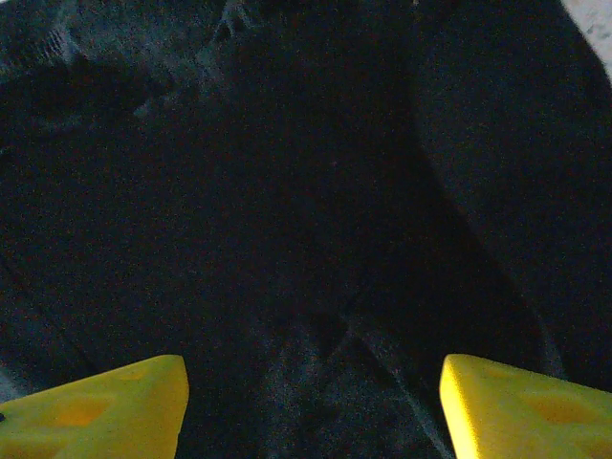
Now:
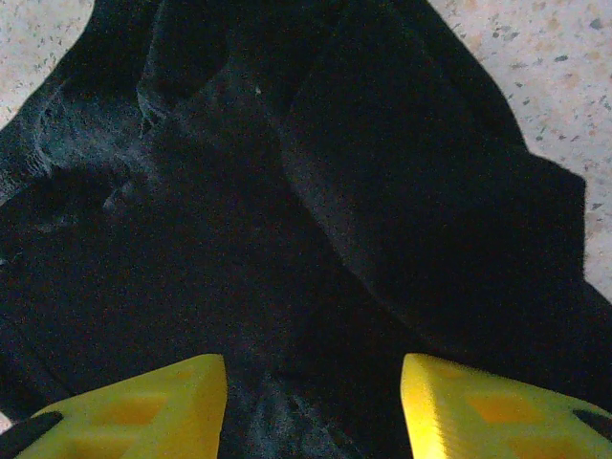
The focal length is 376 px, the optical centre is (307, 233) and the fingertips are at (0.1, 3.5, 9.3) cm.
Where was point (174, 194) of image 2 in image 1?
[236, 111]
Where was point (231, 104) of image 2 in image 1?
[352, 24]
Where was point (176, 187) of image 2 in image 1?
[243, 104]
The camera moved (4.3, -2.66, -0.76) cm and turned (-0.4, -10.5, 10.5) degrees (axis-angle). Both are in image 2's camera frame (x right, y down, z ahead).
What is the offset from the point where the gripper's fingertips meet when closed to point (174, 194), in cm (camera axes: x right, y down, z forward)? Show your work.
Same point in image 1: (236, 111)
Lens distortion: small
With the camera's turn undone = (236, 111) rotated by (0.4, 10.5, -10.5) degrees = (285, 119)
Parallax in x = 285 - 174 = 111 px
Pixels from centre = 285 - 307 = -22 px
Depth = (focal length · move right - pixels from centre · move ahead) / parallax = (376 · 4.3 - (-22) · (-0.76)) / 111 = (1616.8 - 16.72) / 111 = 1600.08 / 111 = 14.4 cm
Right of the camera = (x - centre x) · depth / focal length = (174 - 307) · 14.4 / 376 = -5.1 cm
Down from the camera = (y - centre y) · depth / focal length = (194 - 233) · 14.4 / 376 = -1.5 cm
Offset = (right, down, depth) - fingertips = (-5.1, -1.5, 14.4) - (0.1, 3.5, 9.3) = (-5.2, -5.0, 5.1) cm
If I closed now, would that point be between the fingertips? no
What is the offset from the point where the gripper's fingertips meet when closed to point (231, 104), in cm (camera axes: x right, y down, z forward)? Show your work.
Same point in image 1: (352, 24)
Lens distortion: small
With the camera's turn undone = (352, 24) rotated by (0.4, 10.5, -10.5) degrees = (383, 3)
Parallax in x = 383 - 231 = 152 px
Pixels from centre = 383 - 307 = 76 px
Depth = (focal length · move right - pixels from centre · move ahead) / parallax = (376 · 4.3 - 76 · (-0.76)) / 152 = (1616.8 - (-57.76)) / 152 = 1674.56 / 152 = 11.0 cm
Right of the camera = (x - centre x) · depth / focal length = (231 - 307) · 11.0 / 376 = -2.2 cm
Down from the camera = (y - centre y) · depth / focal length = (104 - 233) · 11.0 / 376 = -3.8 cm
Offset = (right, down, depth) - fingertips = (-2.2, -3.8, 11.0) - (0.1, 3.5, 9.3) = (-2.3, -7.3, 1.7) cm
If I closed now, would that point be between the fingertips? no
